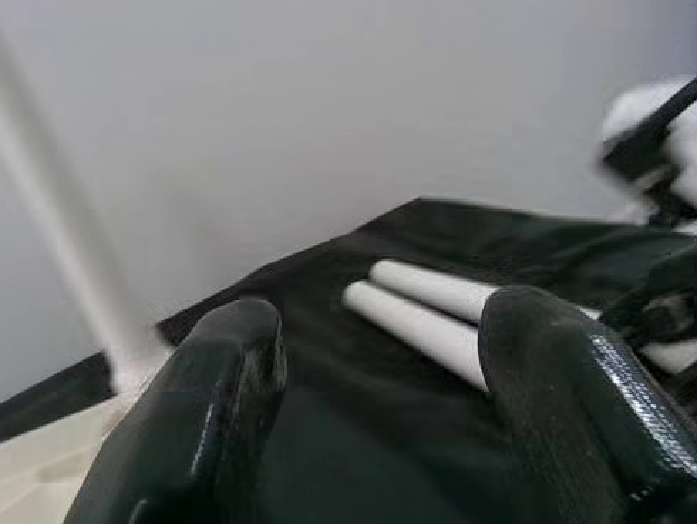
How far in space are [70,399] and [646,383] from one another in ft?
1.779

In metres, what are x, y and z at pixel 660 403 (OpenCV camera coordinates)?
(0.034, 0.015, 0.063)

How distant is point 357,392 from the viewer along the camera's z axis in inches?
15.92

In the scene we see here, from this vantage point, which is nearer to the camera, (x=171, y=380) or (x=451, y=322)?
(x=171, y=380)

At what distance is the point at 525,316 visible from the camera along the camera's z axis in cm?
8.8

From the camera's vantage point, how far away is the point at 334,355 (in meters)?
0.461

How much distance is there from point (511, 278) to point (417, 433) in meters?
0.188

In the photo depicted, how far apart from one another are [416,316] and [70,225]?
246 millimetres

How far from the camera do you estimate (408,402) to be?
14.87 inches

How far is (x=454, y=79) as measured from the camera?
31.40 inches

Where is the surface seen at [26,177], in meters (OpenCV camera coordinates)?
(-0.194, -0.051, 0.344)

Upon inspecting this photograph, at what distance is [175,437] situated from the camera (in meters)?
0.060

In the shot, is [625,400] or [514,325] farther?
[514,325]

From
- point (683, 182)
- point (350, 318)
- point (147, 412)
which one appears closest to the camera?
point (147, 412)

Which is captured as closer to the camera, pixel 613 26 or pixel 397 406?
pixel 397 406

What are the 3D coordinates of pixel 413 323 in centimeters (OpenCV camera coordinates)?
(4.7, 4.6, 42.8)

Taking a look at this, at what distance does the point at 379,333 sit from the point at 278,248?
0.269m

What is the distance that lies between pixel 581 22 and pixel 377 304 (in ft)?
2.074

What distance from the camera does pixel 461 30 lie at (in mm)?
790

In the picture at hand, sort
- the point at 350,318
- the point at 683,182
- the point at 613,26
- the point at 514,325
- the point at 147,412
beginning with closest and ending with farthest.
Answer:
the point at 147,412 < the point at 514,325 < the point at 683,182 < the point at 350,318 < the point at 613,26

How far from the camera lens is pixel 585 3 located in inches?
34.02

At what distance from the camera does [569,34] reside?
86.2 centimetres
